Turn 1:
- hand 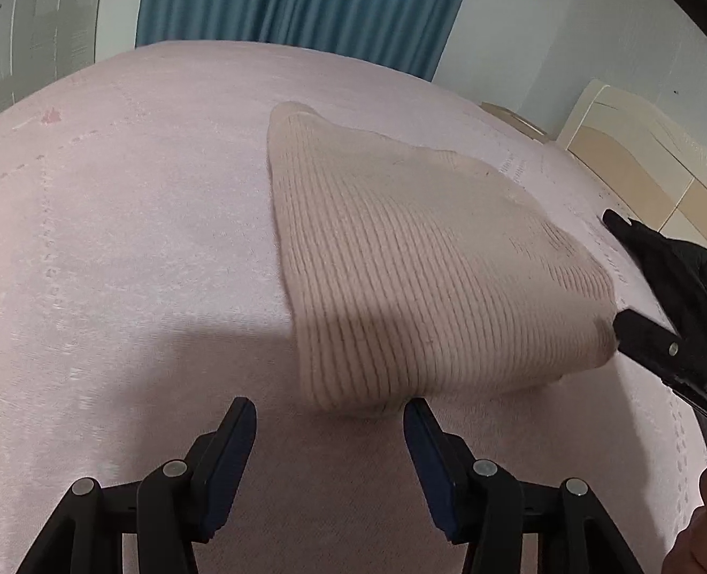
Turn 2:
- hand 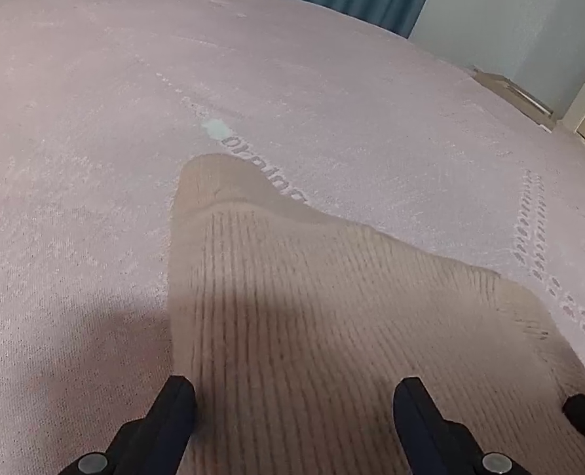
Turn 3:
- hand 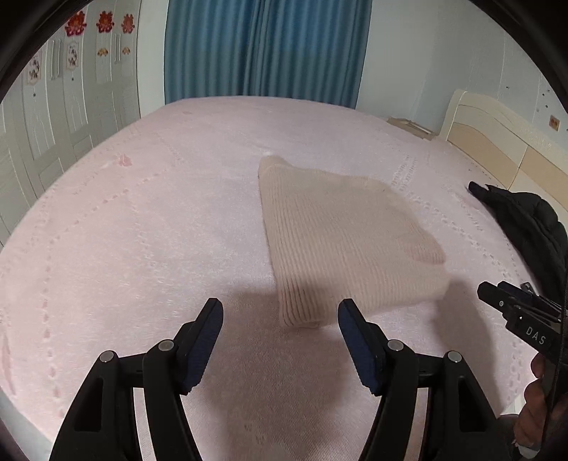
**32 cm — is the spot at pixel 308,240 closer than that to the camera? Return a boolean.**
true

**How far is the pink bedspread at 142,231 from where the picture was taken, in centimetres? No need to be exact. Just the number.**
27

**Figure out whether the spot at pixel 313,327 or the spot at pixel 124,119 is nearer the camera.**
spot at pixel 313,327

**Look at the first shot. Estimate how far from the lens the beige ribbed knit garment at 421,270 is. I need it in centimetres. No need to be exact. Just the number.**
15

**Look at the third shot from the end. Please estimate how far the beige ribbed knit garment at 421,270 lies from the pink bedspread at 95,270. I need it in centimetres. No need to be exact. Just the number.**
18

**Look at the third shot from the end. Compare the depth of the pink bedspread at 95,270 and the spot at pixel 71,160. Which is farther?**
spot at pixel 71,160

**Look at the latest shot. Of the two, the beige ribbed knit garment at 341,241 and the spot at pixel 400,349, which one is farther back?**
beige ribbed knit garment at 341,241

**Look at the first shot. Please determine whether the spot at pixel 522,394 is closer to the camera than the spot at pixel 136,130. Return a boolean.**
true

